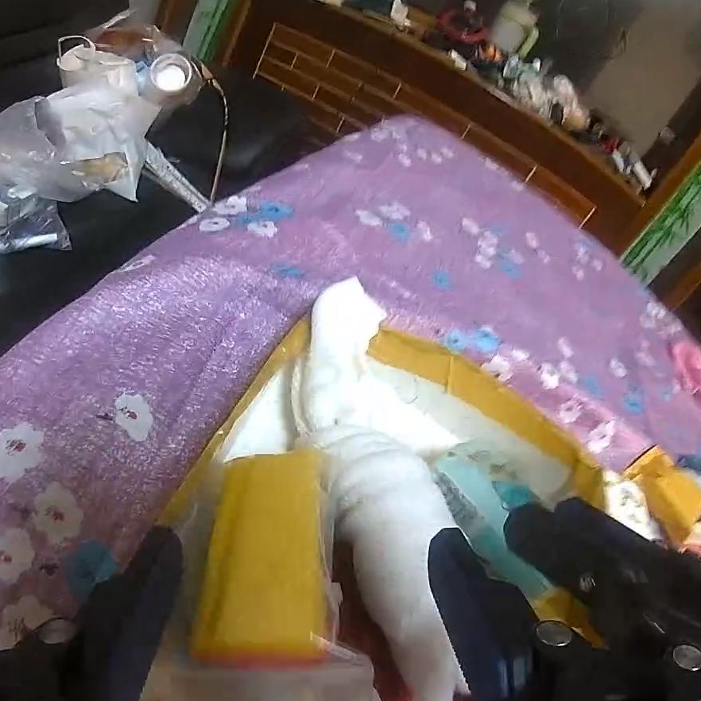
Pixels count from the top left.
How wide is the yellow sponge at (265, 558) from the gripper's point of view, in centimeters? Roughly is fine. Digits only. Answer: 3
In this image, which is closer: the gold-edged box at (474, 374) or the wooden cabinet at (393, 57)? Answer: gold-edged box
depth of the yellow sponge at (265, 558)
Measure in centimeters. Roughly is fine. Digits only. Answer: 12
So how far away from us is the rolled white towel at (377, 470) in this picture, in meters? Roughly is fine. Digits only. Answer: 0.16
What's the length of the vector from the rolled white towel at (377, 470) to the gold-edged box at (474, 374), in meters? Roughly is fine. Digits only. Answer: 0.09
